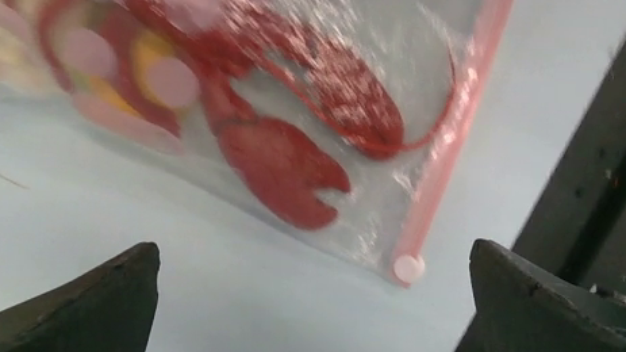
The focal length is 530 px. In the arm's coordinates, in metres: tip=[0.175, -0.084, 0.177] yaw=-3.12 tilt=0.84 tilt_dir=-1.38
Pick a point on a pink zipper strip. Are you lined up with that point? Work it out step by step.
Pink zipper strip: at (483, 50)
Going straight down, the gripper lands at: (372, 207)
Error right in the image ≈ 0.064 m
Error up in the image ≈ 0.091 m
Image right, in the arm's axes = (cos(yaw), sin(yaw)) = (cos(-3.12), sin(-3.12)) = (-1.000, -0.022)
Image up, in the arm's axes = (-sin(yaw), cos(yaw)) = (0.022, -1.000)
Move = error right × image right + error up × image up = 0.064 × (-1.000, -0.022) + 0.091 × (0.022, -1.000) = (-0.062, -0.092) m
Goal = tip + move = (0.175, -0.084) + (-0.062, -0.092) = (0.113, -0.176) m
Distance to move = √((-0.062)² + (-0.092)²) = 0.111 m
Lined up (within 0.02 m)? 0.111 ≥ 0.02, so no
